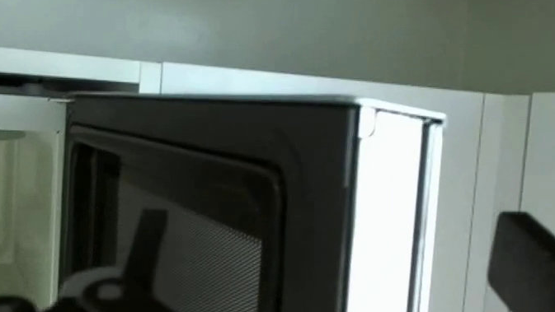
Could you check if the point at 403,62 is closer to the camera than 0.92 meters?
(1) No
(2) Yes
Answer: 1
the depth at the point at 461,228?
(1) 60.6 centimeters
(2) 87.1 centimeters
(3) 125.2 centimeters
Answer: 2
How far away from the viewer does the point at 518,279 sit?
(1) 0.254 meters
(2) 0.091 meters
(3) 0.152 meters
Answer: 3
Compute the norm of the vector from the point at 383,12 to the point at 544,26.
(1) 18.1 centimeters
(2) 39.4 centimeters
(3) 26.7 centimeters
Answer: 3
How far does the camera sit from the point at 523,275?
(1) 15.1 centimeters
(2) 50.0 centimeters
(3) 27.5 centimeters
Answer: 1
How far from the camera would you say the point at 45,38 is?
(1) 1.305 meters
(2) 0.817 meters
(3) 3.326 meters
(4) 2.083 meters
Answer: 2
